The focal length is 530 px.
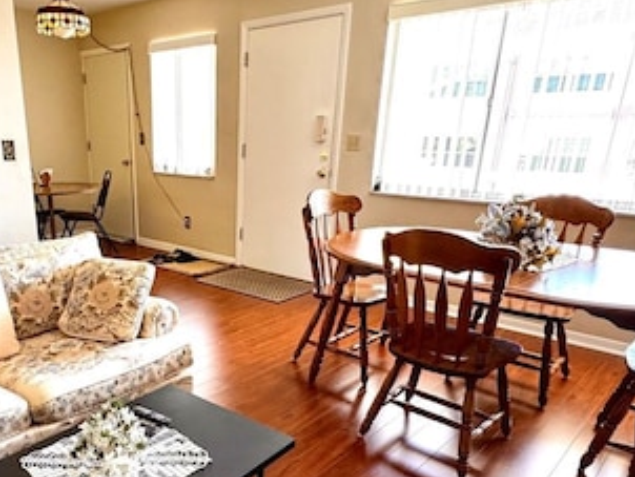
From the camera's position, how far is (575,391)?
118 inches

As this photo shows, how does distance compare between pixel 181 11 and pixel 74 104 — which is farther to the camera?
pixel 74 104

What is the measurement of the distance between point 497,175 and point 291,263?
1.75 meters

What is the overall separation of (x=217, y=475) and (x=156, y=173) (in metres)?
4.82

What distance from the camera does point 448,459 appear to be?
2.23 m

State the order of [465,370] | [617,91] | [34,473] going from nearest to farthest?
[34,473], [465,370], [617,91]

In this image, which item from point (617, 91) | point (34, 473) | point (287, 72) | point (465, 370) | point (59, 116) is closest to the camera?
point (34, 473)

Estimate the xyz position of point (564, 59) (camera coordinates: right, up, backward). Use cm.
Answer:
(130, 94, -360)

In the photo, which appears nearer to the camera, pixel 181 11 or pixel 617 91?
pixel 617 91

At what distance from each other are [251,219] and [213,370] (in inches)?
90.5

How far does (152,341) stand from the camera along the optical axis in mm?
2126

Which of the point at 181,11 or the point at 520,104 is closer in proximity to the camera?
the point at 520,104

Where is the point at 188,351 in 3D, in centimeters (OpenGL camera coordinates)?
(-57, -49, -219)

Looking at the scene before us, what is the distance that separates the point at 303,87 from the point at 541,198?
2099 mm

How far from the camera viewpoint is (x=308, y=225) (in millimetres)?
2862

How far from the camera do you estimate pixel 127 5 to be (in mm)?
5581

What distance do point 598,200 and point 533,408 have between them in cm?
140

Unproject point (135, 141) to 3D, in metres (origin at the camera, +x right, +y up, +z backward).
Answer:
(-2.04, 1.03, -5.80)

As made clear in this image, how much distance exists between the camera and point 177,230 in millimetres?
5590

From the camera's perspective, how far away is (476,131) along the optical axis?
3.86 m

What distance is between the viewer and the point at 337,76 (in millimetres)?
4334

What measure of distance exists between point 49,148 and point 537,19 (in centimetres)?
482

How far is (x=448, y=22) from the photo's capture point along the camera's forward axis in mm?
3944
